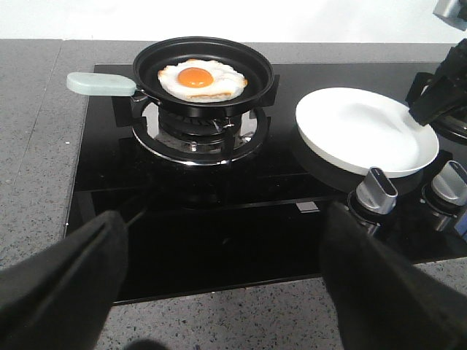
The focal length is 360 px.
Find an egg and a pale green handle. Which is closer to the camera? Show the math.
Egg: pixel (195, 80), depth ≈ 41.8 cm
Pale green handle: pixel (91, 84), depth ≈ 32.0 cm
Comparison: 32.0 < 41.8
Answer: pale green handle
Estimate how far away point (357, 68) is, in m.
0.658
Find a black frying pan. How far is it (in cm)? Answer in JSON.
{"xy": [246, 61], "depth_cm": 46.8}
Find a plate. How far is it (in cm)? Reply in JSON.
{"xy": [359, 129], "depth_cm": 50.0}
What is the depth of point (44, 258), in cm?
7.7
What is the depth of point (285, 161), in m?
0.438
